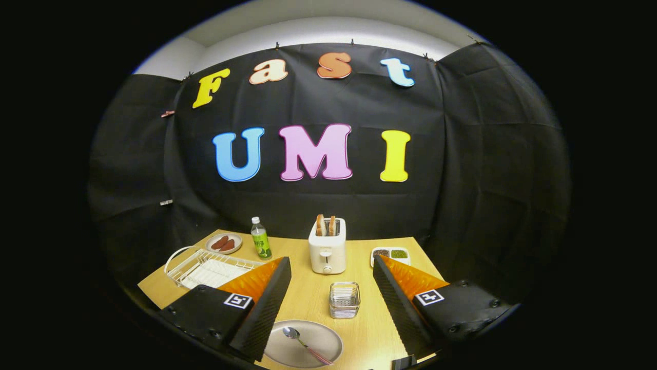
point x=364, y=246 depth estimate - 70.9 cm
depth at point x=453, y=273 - 73.1 cm
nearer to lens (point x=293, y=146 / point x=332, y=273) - point x=332, y=273
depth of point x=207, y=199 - 82.2 cm
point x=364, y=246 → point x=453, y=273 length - 68.6 cm
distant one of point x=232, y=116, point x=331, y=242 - point x=232, y=116
